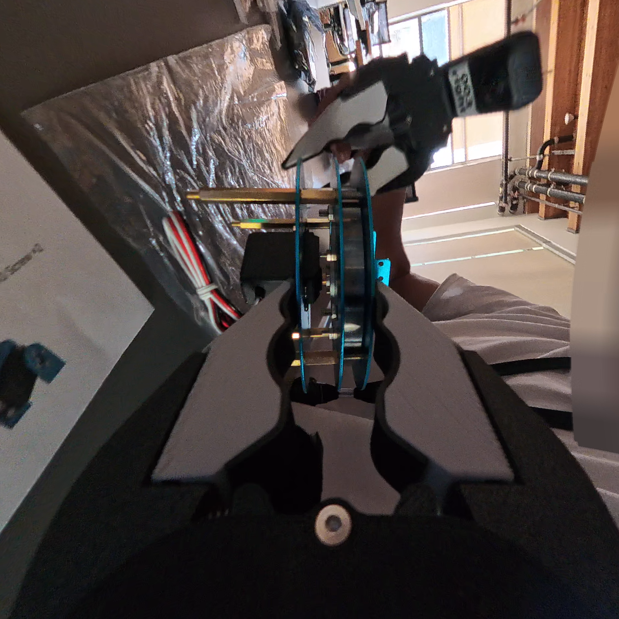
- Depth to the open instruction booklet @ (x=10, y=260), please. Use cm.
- 10.5 centimetres
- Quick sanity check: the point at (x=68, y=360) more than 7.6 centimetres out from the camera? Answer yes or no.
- yes
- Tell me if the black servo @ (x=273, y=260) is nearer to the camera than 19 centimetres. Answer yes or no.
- yes
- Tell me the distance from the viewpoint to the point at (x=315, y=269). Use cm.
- 13.5 centimetres
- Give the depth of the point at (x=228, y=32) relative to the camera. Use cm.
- 25.9 centimetres
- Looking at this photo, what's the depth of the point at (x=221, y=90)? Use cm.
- 23.7 centimetres
